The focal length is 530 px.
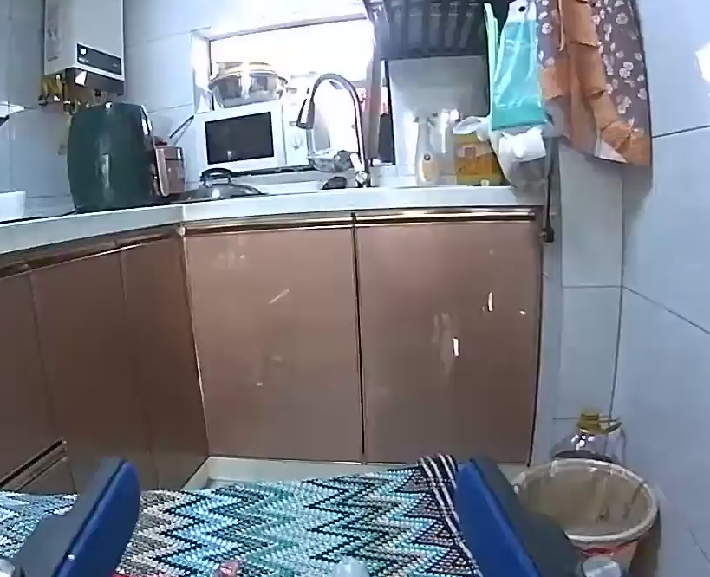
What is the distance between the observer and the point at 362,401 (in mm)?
1350

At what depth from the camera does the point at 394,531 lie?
49.0 cm

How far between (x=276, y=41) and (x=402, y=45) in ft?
1.791

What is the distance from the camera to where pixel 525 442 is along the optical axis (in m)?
1.324

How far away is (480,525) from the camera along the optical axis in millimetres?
100

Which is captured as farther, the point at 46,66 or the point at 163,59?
the point at 163,59

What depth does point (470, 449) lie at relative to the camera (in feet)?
4.405

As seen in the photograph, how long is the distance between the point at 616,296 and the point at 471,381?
43.4 cm

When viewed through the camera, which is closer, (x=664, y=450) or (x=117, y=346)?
(x=664, y=450)

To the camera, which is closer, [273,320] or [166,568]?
[166,568]

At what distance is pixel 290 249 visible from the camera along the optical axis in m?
1.301

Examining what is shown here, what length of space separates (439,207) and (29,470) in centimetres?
101.7

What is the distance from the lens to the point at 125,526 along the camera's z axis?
0.097 meters

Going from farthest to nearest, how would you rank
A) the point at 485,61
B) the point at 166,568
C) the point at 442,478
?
the point at 485,61
the point at 442,478
the point at 166,568

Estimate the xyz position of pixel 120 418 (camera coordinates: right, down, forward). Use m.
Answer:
(-0.481, 0.266, 1.001)

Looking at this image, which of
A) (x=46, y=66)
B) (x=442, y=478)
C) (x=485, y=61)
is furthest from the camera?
(x=485, y=61)

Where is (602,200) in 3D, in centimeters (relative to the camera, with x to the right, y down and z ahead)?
(51.8, -18.7, 101.5)

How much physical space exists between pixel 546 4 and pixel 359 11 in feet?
3.430

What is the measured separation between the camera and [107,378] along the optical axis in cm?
95.7

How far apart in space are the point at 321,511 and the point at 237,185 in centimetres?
131.2

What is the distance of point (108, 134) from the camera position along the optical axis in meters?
1.308

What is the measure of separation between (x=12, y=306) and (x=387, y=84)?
1.431 metres

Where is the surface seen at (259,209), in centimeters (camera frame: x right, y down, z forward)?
(-23.2, -19.7, 129.0)
